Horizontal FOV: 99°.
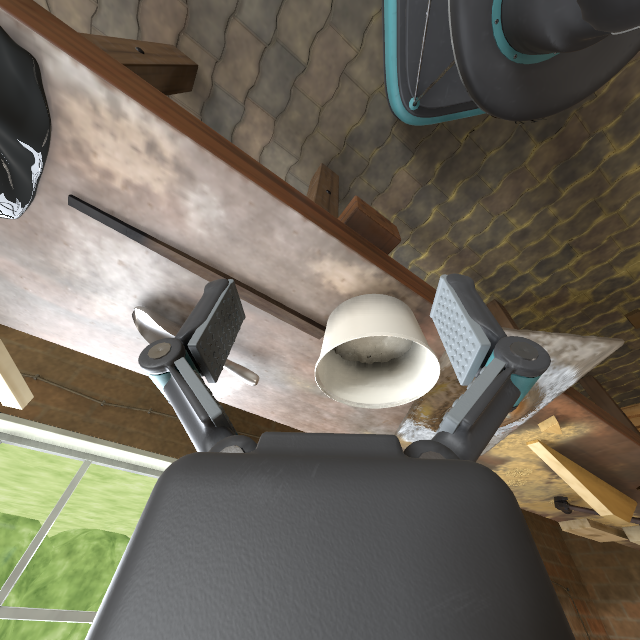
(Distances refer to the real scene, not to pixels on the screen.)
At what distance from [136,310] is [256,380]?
212 mm

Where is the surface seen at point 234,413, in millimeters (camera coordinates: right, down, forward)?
(-400, 437, 1266)

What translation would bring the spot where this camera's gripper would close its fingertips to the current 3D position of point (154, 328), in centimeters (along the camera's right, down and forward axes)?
(-26.9, 2.5, 29.3)

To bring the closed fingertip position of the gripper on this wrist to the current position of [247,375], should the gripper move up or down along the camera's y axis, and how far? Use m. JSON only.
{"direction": "down", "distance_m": 0.105}

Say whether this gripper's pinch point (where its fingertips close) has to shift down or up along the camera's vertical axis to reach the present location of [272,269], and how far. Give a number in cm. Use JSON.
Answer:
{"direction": "up", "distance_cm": 5.3}

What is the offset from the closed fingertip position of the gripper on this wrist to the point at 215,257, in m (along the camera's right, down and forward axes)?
(-0.138, -0.066, 0.204)

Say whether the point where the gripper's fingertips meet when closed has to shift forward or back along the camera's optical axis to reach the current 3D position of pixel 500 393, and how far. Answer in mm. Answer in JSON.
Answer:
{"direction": "back", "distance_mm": 54}

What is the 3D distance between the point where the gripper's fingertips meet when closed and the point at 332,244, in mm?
198

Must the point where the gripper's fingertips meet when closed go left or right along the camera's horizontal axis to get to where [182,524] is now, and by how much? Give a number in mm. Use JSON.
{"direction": "left", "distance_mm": 31}

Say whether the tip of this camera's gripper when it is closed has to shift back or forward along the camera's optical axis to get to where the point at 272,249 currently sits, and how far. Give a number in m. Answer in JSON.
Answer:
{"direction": "forward", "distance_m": 0.191}

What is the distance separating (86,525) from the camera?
688.3 centimetres

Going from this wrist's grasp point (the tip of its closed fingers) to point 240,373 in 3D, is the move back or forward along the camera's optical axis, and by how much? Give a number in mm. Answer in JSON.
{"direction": "forward", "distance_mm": 315}

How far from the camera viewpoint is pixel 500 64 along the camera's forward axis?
46.9 centimetres

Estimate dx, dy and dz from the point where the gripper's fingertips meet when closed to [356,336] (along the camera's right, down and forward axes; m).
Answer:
(0.032, 0.030, 0.159)

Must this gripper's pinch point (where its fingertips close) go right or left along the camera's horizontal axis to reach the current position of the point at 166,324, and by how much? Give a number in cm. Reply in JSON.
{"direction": "left", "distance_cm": 22.7}

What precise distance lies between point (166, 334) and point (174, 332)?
2.42 inches

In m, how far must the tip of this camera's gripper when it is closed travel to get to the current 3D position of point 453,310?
0.054

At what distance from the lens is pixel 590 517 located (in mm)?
1015

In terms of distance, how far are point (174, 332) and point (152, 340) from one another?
0.074 m

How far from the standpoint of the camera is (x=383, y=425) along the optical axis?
0.615m
